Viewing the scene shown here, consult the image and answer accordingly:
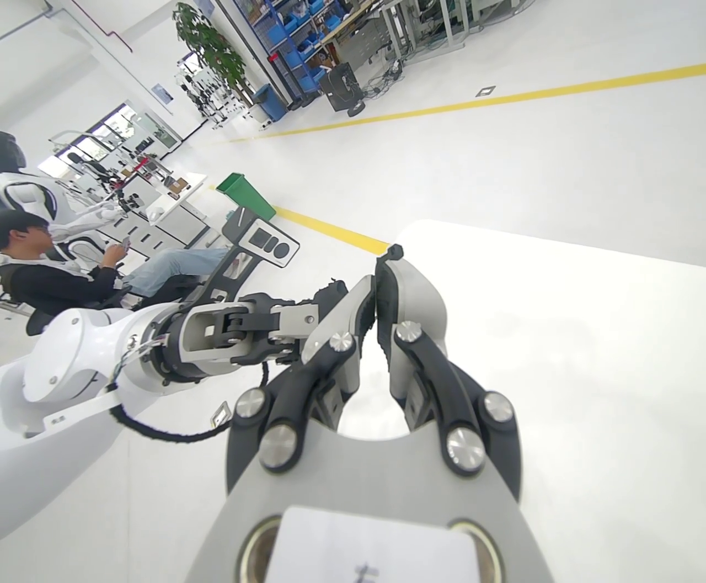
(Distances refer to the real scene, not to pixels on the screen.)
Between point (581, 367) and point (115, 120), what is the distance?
26.347 ft

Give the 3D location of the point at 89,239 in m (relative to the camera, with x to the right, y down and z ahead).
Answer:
(-2.176, -0.248, 1.878)

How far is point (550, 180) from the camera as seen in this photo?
1.293 meters

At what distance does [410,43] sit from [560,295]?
14.436 ft

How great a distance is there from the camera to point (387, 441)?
61 mm

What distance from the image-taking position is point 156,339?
182mm

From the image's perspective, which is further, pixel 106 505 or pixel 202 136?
pixel 202 136

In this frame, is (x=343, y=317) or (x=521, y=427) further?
(x=521, y=427)

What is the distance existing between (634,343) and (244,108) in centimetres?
669.3

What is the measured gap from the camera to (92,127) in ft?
16.105

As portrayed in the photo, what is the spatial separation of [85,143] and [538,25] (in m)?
7.803

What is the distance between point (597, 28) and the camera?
1848mm

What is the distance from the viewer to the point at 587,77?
1.586 meters

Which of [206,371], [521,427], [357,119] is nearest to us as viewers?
[206,371]

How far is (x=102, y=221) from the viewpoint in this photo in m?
1.778

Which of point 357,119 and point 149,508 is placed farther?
point 357,119

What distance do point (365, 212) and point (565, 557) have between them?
1.813 meters

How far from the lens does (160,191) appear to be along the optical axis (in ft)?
7.535

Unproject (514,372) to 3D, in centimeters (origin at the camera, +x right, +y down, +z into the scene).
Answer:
(17.9, 12.7, 31.2)

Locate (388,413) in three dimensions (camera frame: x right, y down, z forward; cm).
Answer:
(2.0, 20.0, 34.8)

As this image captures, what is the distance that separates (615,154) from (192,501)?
2.661 meters

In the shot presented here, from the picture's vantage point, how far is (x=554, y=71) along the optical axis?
1.770 m

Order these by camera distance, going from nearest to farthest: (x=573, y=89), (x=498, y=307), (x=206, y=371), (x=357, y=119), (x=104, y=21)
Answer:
1. (x=206, y=371)
2. (x=498, y=307)
3. (x=573, y=89)
4. (x=357, y=119)
5. (x=104, y=21)
